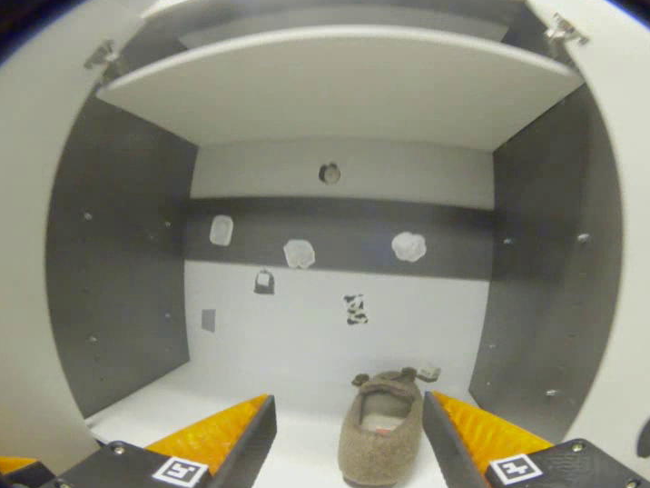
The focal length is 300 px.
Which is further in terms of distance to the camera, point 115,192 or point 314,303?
point 314,303

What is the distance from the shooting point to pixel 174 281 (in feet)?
1.428

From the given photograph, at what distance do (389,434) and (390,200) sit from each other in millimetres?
338

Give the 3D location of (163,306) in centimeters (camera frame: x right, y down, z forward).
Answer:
(-25.9, 10.4, 40.4)

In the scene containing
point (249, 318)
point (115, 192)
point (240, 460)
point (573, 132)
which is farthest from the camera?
point (249, 318)

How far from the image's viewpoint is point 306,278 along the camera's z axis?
0.428m

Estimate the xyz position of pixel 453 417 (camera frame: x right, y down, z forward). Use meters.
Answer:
(0.057, 0.086, 0.099)

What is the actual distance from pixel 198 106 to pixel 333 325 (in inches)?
15.76

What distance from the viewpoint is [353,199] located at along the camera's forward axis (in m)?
0.420

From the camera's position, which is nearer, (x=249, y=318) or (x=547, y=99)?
(x=547, y=99)

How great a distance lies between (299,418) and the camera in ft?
1.032

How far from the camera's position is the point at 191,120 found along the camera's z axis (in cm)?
35.3

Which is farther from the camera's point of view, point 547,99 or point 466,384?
point 466,384

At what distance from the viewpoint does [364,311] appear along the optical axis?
41.1cm

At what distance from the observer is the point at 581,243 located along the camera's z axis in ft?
0.552

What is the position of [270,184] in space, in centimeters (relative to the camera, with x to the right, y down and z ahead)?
(-8.6, -10.7, 44.3)

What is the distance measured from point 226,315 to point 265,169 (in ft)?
0.902

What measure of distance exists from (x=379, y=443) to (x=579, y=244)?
0.247m

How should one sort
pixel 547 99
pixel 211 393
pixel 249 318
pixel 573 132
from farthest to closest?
pixel 249 318
pixel 211 393
pixel 547 99
pixel 573 132

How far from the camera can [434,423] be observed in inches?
4.19

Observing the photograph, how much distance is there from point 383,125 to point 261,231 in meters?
0.250

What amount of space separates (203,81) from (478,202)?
1.327ft

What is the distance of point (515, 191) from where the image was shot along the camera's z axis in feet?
1.016
